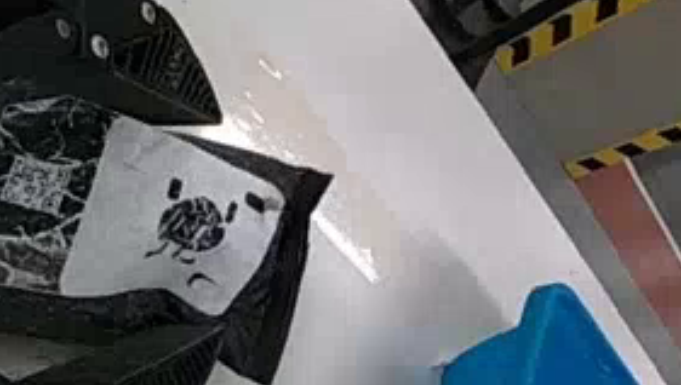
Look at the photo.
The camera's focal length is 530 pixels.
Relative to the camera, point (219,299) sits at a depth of 19 centimetres.
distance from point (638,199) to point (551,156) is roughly 120 centimetres
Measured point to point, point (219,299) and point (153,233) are 3 centimetres apart.
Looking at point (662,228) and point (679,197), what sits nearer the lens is point (662,228).
